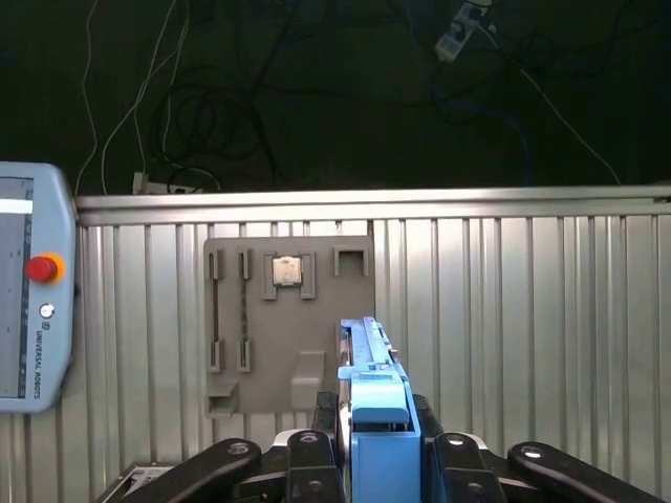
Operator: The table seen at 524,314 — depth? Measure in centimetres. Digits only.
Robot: 52.2
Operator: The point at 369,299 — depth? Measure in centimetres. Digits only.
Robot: 51.4
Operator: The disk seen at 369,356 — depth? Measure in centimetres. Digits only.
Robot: 17.4
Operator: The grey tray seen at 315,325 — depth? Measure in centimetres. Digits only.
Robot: 51.1
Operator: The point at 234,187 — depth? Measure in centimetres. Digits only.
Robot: 134.9
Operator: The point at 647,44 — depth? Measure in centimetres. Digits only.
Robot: 134.4
